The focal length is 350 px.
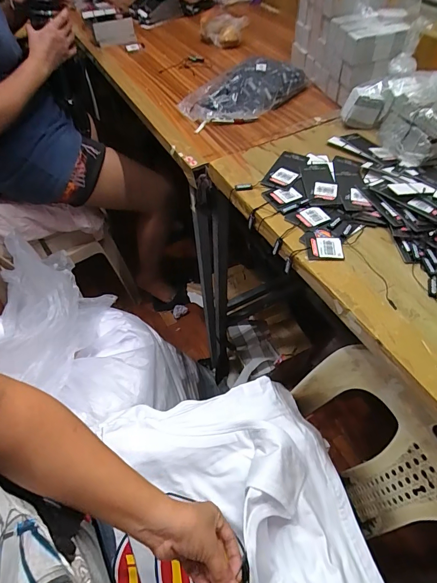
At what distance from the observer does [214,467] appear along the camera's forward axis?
1.794 feet

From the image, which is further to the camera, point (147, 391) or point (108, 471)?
point (147, 391)

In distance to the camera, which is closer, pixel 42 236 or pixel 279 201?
pixel 279 201

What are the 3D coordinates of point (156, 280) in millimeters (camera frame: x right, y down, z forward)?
(-246, -42, 1402)

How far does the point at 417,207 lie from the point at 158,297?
109.9 centimetres

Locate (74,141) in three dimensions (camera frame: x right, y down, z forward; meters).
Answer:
(-0.391, -0.408, 0.965)

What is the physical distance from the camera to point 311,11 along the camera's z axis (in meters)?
0.758

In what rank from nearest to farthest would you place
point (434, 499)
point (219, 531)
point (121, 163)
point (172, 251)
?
point (219, 531)
point (434, 499)
point (121, 163)
point (172, 251)

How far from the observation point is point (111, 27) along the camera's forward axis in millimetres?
1010

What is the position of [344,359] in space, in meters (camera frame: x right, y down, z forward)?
(0.195, 0.105, 0.548)

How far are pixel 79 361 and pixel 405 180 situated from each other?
0.771 metres

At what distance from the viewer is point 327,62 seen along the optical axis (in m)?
0.751

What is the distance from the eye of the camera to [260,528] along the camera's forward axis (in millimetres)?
459

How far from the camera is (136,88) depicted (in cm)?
88.6

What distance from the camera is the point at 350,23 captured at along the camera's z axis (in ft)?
2.159

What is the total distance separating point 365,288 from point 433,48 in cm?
72.6

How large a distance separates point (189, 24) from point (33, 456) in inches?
49.98

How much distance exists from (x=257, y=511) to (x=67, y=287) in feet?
2.257

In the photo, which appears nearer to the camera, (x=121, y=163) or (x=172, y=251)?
(x=121, y=163)

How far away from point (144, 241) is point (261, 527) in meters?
0.973

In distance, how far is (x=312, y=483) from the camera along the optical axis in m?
0.536

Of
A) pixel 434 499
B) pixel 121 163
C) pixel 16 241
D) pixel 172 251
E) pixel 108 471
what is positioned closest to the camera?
pixel 108 471

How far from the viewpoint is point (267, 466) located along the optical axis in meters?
0.496
